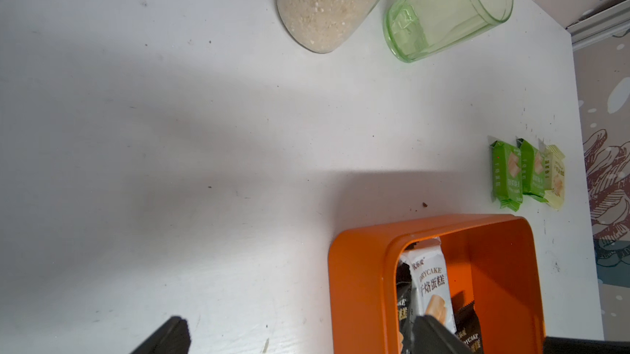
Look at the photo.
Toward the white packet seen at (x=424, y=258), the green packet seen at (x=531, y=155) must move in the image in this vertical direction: down.
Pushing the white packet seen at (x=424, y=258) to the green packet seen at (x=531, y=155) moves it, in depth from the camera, farther
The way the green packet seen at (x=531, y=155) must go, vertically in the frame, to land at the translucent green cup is up.
